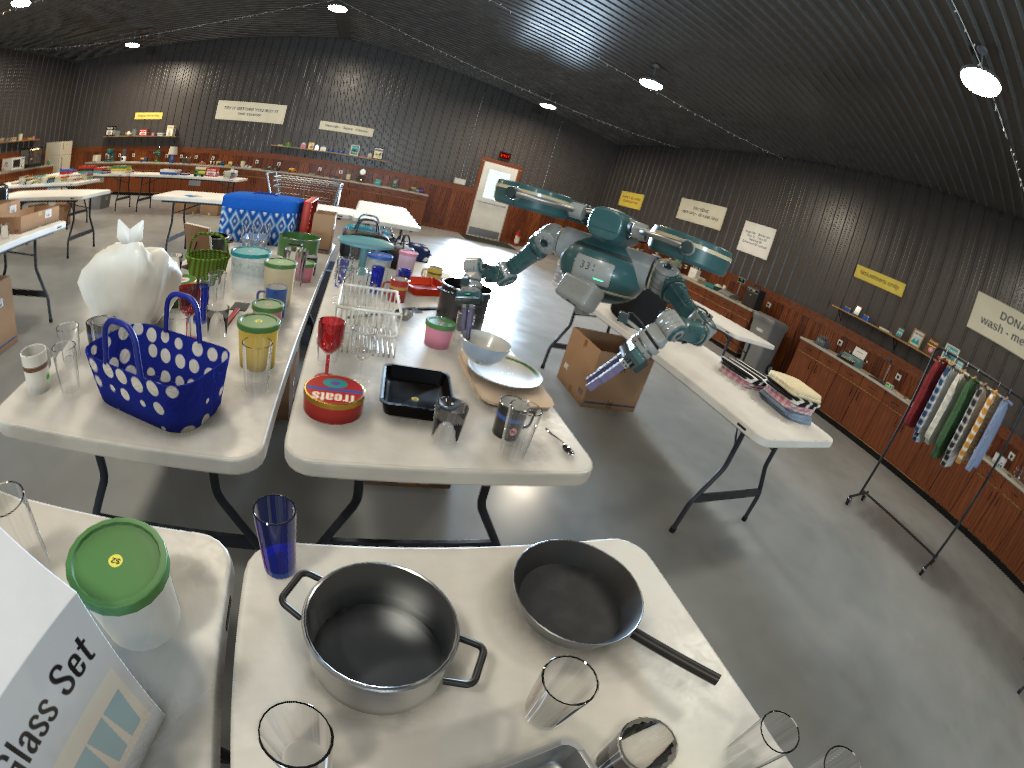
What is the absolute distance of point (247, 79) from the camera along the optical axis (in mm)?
7689

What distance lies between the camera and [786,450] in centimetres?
363.6

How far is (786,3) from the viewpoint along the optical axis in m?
2.436

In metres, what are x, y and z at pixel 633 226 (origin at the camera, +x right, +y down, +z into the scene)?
(0.342, -0.443, 1.158)

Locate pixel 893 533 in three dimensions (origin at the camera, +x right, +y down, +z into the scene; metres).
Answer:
(3.263, 1.279, 2.634)

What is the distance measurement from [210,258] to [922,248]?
747.6cm

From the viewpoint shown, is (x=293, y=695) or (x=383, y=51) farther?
(x=383, y=51)

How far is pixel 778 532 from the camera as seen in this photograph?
2.340 metres

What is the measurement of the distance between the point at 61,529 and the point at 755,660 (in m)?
2.218

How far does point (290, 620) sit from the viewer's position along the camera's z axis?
19.79 inches

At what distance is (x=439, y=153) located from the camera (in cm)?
1022.2

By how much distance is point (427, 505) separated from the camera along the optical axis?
1873mm

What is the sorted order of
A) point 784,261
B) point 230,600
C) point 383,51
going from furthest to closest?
point 383,51 → point 784,261 → point 230,600

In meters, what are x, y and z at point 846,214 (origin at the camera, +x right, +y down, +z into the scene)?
(5.215, -2.642, 5.158)

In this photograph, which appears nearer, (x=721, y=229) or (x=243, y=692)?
(x=243, y=692)

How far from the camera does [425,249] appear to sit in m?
2.804

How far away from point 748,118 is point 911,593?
6.878m

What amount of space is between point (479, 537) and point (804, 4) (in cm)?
497.0

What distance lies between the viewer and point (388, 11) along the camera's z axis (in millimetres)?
5948

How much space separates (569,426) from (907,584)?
2.832 metres

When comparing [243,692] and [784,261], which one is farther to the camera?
[784,261]

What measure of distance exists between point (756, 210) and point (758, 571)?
7.290 meters

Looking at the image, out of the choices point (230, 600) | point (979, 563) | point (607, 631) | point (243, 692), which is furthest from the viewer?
point (979, 563)
